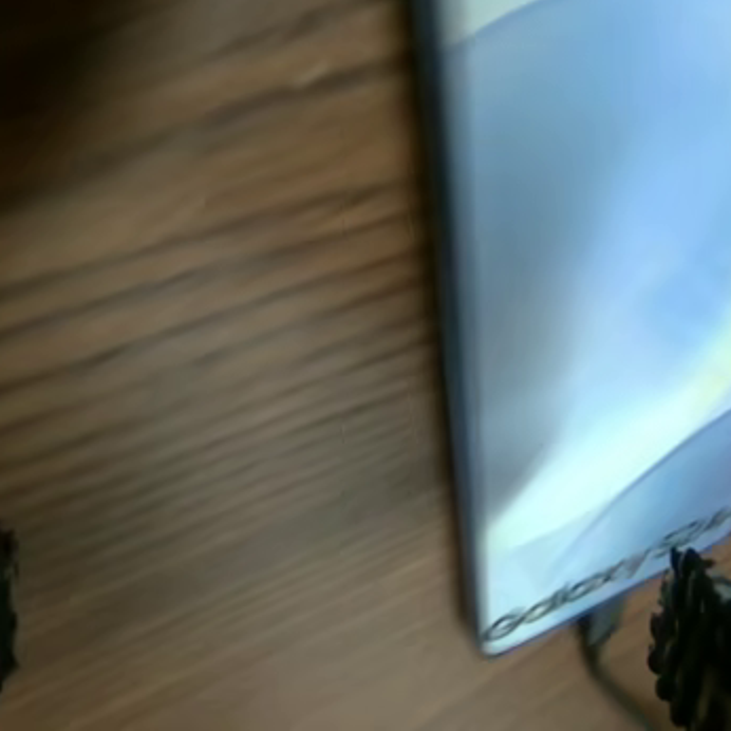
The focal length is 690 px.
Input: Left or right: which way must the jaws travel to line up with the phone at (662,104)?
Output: right
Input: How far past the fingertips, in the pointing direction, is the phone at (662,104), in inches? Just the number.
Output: 0.9
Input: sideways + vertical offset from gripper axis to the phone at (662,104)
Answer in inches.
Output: 1.7 right and 2.4 up
